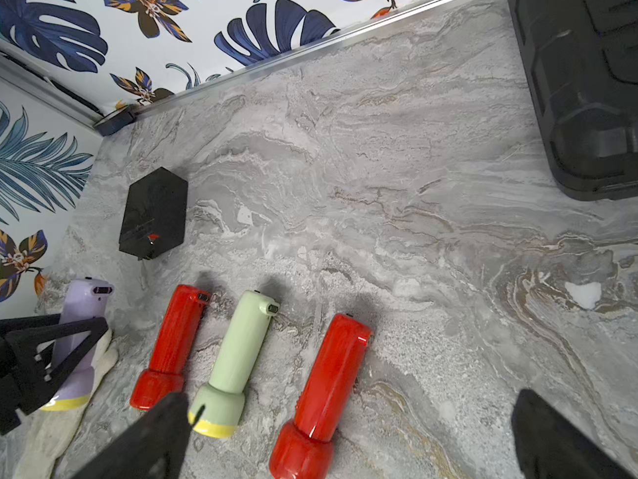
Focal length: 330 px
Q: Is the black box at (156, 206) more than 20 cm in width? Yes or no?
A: no
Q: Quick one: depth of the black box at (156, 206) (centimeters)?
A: around 43.8 cm
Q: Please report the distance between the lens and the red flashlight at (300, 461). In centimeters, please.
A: around 24.4 cm
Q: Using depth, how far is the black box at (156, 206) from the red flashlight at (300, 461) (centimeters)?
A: around 34.7 cm
